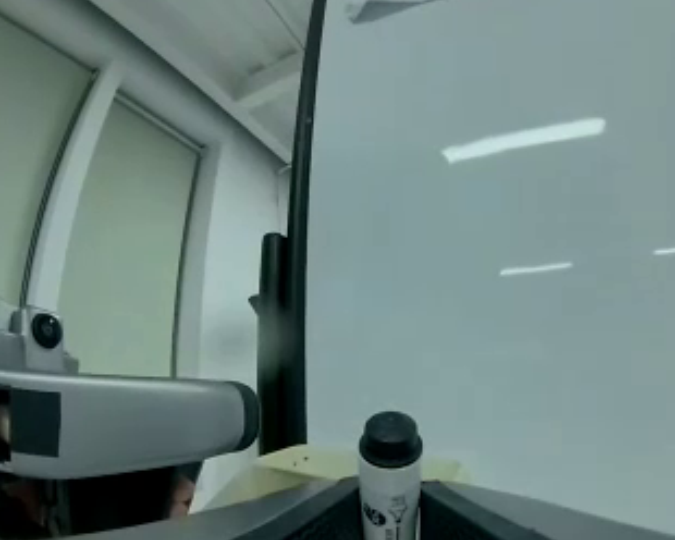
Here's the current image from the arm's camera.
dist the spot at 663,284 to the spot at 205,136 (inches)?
89.0

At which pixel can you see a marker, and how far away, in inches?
388,510, 3.1 inches

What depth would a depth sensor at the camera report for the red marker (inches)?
red marker not visible

